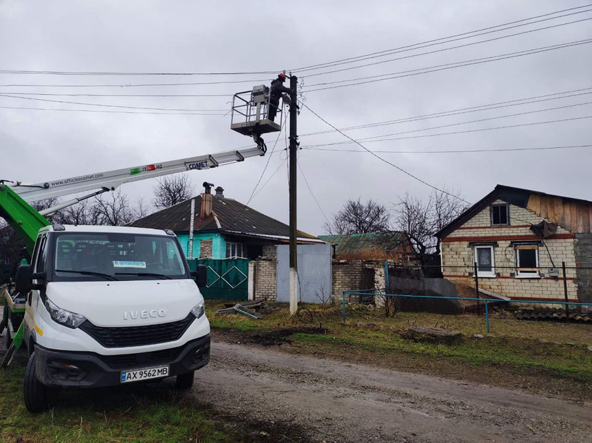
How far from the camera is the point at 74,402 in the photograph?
16.3ft

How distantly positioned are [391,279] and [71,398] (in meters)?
10.6

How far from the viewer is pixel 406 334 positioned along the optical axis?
364 inches

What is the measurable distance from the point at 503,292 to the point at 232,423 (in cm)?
1634

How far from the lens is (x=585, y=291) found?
53.1 ft

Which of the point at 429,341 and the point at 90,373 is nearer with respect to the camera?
the point at 90,373

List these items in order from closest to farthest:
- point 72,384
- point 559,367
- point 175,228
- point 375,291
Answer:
1. point 72,384
2. point 559,367
3. point 375,291
4. point 175,228

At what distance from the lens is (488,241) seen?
59.3ft

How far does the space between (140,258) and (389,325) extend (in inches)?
293

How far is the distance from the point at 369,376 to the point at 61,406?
4310mm

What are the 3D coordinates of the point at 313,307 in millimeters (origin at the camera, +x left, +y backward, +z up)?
(-586, -13711, -2879)

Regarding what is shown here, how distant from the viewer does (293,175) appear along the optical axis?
12359 millimetres

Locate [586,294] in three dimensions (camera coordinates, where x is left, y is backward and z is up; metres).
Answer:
(-11.38, -16.12, -2.85)

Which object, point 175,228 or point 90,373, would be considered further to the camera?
point 175,228

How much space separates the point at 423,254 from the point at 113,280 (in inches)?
685

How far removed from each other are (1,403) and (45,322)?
4.74ft

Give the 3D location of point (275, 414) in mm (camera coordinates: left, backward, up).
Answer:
(232, -4762, -2236)

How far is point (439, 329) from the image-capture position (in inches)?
360

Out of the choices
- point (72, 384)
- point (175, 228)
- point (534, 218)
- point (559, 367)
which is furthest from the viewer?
point (175, 228)

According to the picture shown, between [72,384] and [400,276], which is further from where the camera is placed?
[400,276]

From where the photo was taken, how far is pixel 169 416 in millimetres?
4527

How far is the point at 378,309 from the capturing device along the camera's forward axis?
1379 cm

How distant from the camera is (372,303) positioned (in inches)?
562
